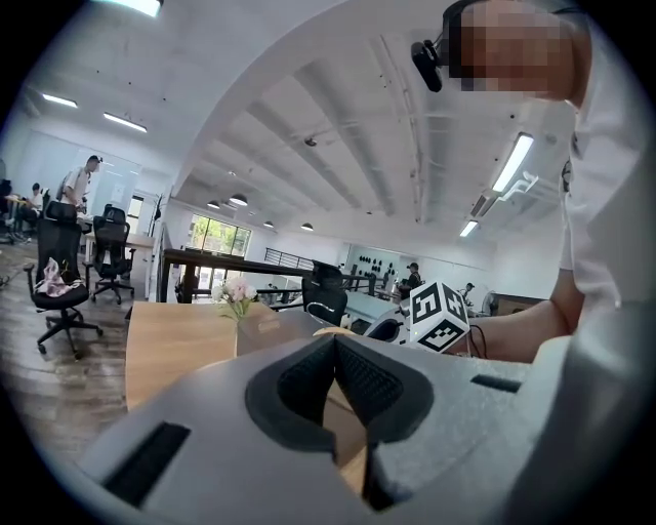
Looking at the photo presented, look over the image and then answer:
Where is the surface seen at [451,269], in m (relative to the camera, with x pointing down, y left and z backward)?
(0.319, -4.069, -4.363)

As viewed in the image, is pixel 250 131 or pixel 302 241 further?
pixel 302 241

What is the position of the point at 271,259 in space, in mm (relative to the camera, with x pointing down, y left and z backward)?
(15, 2640, -6792)

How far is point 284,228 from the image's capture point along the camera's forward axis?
6.893 m

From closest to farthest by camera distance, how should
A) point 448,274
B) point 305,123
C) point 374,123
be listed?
point 374,123
point 305,123
point 448,274

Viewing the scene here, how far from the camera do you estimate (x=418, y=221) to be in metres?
4.932

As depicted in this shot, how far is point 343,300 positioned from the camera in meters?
1.054

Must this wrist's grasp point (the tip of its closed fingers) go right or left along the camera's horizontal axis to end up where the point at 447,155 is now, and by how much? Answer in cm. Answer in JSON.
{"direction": "right", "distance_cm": 217.1}

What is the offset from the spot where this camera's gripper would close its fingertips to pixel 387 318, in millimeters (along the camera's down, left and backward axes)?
(62, -107, -172)

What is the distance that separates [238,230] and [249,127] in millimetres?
4727

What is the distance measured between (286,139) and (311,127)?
73.4cm

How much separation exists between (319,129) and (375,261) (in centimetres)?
440.2

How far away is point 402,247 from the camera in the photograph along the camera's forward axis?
506.3cm

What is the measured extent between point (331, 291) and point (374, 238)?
475.0 cm

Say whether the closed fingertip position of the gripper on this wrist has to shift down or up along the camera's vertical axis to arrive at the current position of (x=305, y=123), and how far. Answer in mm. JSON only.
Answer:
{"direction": "up", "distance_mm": 2783}

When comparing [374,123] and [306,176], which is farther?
[306,176]

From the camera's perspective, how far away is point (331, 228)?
610.2cm

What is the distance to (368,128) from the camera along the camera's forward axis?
7.497ft

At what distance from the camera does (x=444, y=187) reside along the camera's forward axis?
3.019 metres

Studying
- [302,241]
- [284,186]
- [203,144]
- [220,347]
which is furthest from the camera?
[302,241]

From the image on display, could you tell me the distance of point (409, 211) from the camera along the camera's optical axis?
5.163 meters

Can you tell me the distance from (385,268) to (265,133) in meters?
5.358

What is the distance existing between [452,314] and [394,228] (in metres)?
5.662

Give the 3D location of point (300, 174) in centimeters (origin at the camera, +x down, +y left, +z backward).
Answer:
(-275.5, 91.6, -461.3)

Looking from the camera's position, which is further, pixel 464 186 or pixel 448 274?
pixel 448 274

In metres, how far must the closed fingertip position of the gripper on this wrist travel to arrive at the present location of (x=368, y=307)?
1.728

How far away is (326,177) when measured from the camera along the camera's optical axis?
4.361 meters
